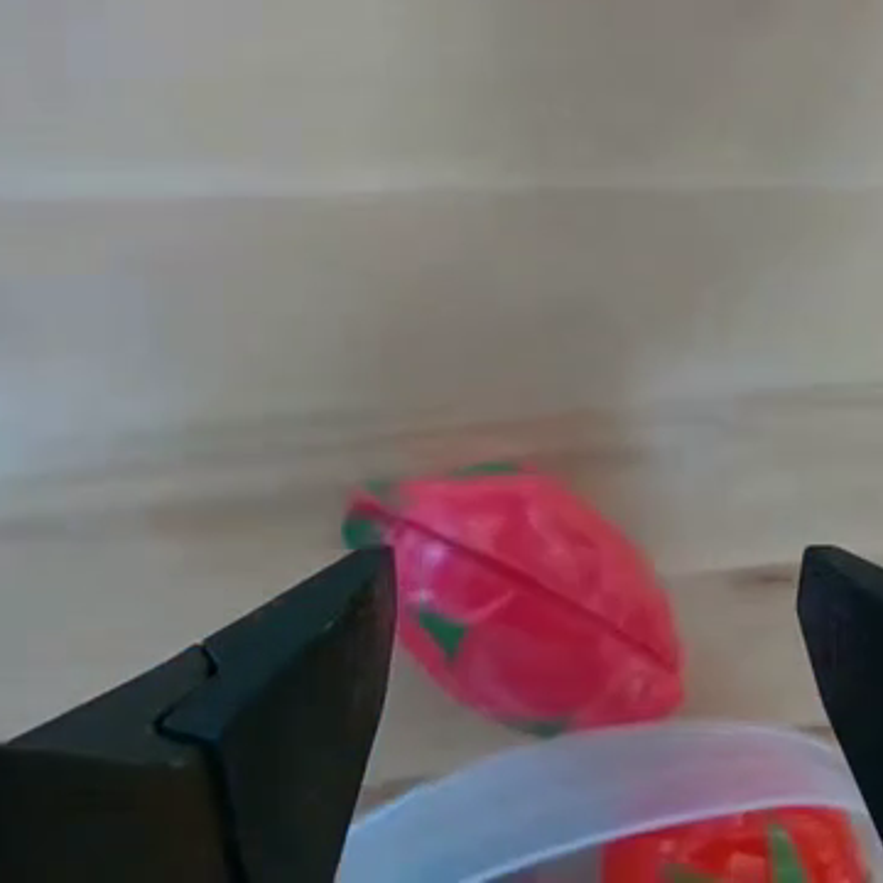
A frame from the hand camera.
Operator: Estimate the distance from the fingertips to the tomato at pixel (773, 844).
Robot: approx. 8.4 cm
